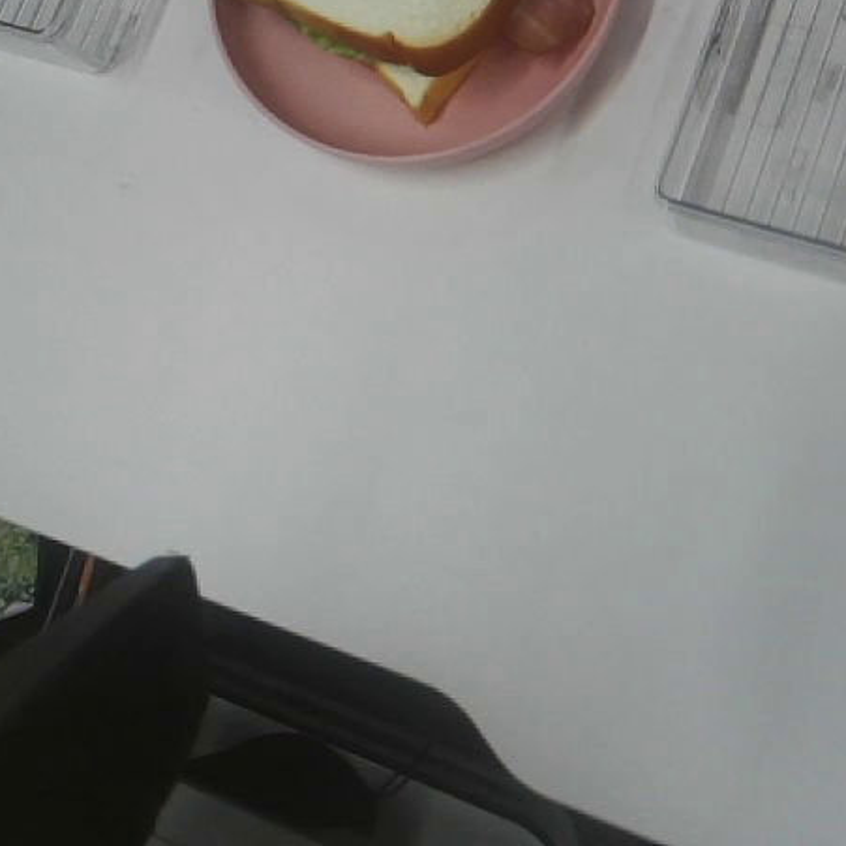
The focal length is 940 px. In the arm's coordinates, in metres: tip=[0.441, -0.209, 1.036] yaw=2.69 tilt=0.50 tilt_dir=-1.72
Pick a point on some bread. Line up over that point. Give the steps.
Bread: at (421, 6)
Where the gripper would land: (638, 504)
Offset right in the image ≈ -0.093 m
Offset up in the image ≈ 0.217 m
Image right, in the arm's axes = (cos(yaw), sin(yaw)) = (cos(2.69), sin(2.69)) = (-0.900, 0.436)
Image up, in the arm's axes = (-sin(yaw), cos(yaw)) = (-0.436, -0.900)
Move = offset right · image right + offset up · image up = -0.093 · (-0.900, 0.436) + 0.217 · (-0.436, -0.900) = (-0.011, -0.236) m
New position = tip + move = (0.441, -0.209) + (-0.011, -0.236) = (0.430, -0.445) m
Length of the move = √((-0.011)² + (-0.236)²) = 0.236 m
Lined up before moving (within 0.02 m)? 0.236 ≥ 0.02, so no
